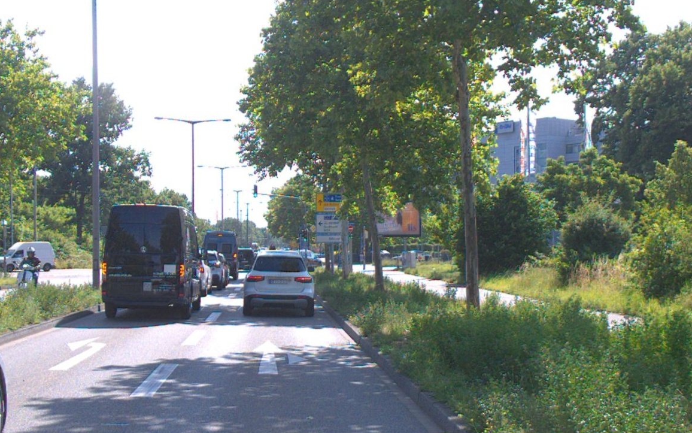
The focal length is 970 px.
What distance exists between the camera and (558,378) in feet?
24.1

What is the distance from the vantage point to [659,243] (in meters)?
28.6

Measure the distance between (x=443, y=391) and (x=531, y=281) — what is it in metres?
31.8

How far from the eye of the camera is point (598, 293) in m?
29.1

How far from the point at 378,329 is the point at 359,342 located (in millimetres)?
411

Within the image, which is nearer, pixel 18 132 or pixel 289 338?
pixel 289 338

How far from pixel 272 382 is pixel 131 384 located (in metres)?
1.70

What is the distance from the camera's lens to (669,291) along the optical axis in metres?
27.1

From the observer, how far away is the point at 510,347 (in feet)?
34.3

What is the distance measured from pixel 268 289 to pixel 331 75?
8.21 meters

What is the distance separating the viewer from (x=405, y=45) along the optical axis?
626 inches

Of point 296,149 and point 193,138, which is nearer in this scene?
point 296,149

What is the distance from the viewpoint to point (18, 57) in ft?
163

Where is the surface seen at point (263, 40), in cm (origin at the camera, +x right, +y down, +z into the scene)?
(-275, -552, 3195)

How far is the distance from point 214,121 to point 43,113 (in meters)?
21.1

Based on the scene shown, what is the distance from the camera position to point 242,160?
6041 cm

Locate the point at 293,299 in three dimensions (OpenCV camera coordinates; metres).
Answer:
(-1.30, 1.95, 23.82)

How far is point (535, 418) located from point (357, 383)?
4388mm

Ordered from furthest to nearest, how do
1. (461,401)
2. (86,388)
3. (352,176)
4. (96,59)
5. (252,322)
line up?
(352,176) → (96,59) → (252,322) → (86,388) → (461,401)

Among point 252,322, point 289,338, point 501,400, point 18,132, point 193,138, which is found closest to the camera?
point 501,400

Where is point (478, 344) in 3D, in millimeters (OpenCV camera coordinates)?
(1485, 1368, 10932)

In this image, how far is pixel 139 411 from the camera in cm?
930

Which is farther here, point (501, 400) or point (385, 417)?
point (385, 417)
